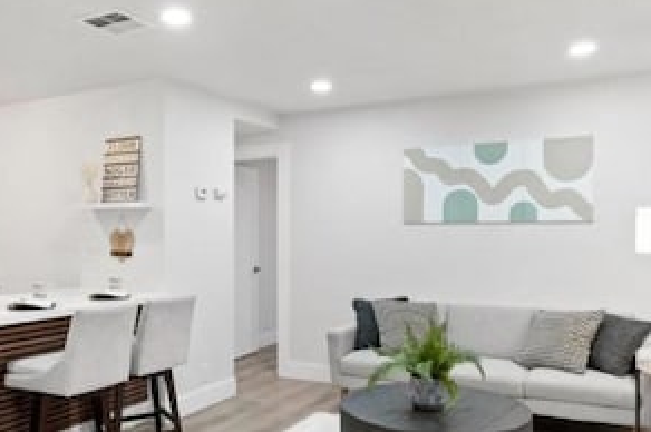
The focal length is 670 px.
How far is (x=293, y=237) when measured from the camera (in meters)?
6.24

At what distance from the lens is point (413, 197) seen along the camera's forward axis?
18.8 feet

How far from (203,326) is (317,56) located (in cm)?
221

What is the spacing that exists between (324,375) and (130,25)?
11.9ft

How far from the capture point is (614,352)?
181 inches

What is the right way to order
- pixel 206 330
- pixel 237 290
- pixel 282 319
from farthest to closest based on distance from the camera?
pixel 237 290, pixel 282 319, pixel 206 330

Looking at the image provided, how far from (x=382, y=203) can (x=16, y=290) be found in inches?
127

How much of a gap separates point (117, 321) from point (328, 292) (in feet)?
9.46

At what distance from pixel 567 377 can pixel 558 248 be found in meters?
1.11

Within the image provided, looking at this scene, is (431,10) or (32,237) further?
(32,237)

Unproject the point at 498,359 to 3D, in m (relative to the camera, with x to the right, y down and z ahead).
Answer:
(1.24, 1.06, 5.02)

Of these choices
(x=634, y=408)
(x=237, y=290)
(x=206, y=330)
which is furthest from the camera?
(x=237, y=290)

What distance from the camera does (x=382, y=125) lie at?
19.3 feet

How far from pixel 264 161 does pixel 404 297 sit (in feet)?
7.34

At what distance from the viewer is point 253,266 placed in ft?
25.0

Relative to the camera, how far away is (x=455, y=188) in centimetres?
558

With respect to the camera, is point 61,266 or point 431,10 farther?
point 61,266

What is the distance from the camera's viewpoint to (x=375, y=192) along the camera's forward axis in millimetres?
5910

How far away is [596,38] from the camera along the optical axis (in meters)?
4.14

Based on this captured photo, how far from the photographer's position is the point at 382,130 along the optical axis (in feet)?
19.3

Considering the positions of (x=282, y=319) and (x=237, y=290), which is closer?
(x=282, y=319)

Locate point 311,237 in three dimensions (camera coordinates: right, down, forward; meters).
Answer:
(-0.16, 0.20, 6.18)

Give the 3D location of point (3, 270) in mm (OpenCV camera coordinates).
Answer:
(-2791, 473, 5499)
